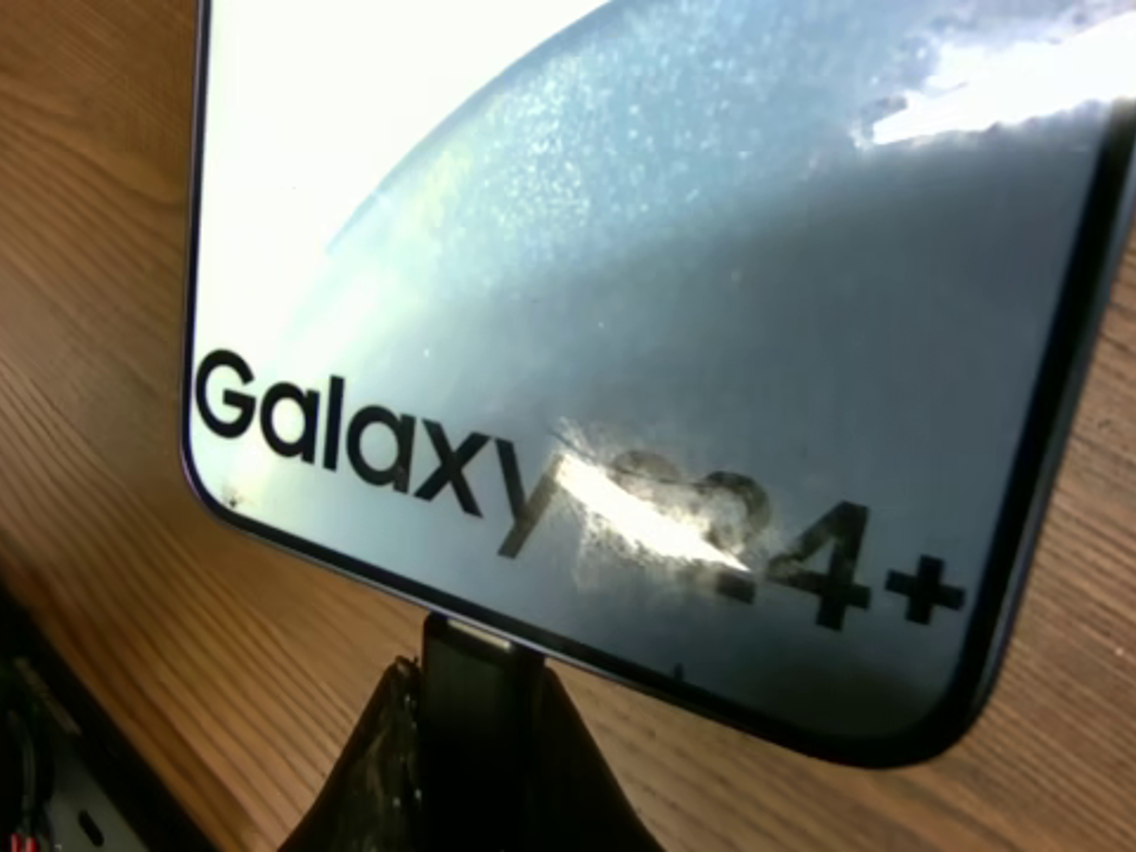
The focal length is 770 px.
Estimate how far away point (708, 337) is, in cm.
6.2
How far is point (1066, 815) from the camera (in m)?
0.199
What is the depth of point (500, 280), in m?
0.068
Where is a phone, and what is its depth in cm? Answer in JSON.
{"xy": [654, 261], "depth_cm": 6.3}
